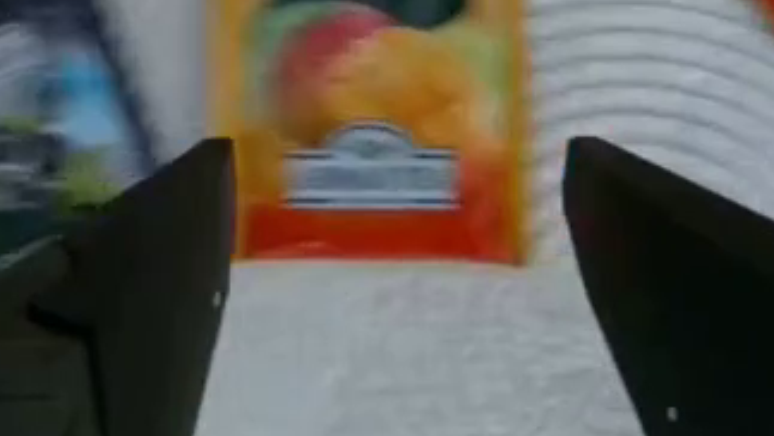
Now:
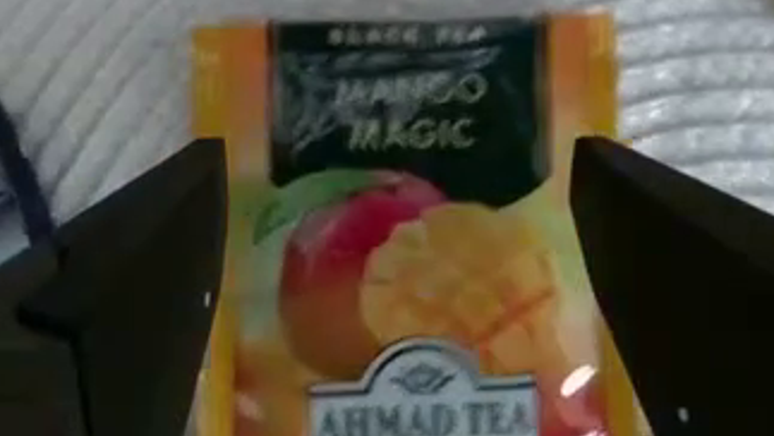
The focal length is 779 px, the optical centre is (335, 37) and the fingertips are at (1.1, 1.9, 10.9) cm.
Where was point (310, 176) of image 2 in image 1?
[294, 4]
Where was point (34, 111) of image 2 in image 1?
out of view
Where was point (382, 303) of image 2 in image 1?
[342, 94]
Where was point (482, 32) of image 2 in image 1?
out of view
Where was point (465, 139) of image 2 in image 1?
out of view
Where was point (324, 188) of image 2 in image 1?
[304, 12]
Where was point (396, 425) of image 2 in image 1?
[348, 179]
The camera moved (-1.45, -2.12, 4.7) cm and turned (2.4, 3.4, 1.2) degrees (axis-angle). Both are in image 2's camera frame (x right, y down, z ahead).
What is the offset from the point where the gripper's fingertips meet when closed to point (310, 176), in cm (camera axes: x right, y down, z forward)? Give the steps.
Same point in image 1: (294, 4)
Lens distortion: small
Without the rotation = (294, 4) rotated by (-2.4, -3.4, -1.2) degrees = (247, 38)
Shift in y = 38 - 176 = -138 px
Pixels from centre = 38 - 37 = 1 px
Depth = (focal length * move down - pixels from centre * move ahead) / shift = (779 * (-2.12) - 1 * 4.7) / (-138) = (-1651.48 - 4.7) / (-138) = -1656.18 / (-138) = 12.0 cm
Right of the camera = (x - centre x) * depth / focal length = (310 - 335) * 12.0 / 779 = -0.4 cm
Down from the camera = (y - centre y) * depth / focal length = (176 - 37) * 12.0 / 779 = 2.1 cm
From the fingertips = (right, down, depth) - fingertips = (-0.4, 2.1, 12.0) - (1.1, 1.9, 10.9) = (-1.5, 0.2, 1.1) cm
Between the fingers? maybe
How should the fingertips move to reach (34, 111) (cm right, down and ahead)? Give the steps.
Same point in image 1: out of view, so can't triangulate
Depth by eye ~ 12.4 cm
Right of the camera = (x - centre x) * depth / focal length = (34 - 335) * 12.4 / 779 = -4.8 cm
Down from the camera = (y - centre y) * depth / focal length = (111 - 37) * 12.4 / 779 = 1.2 cm
From the fingertips = (right, down, depth) - fingertips = (-4.8, 1.2, 12.4) - (1.1, 1.9, 10.9) = (-5.9, -0.7, 1.5) cm
Between the fingers? no
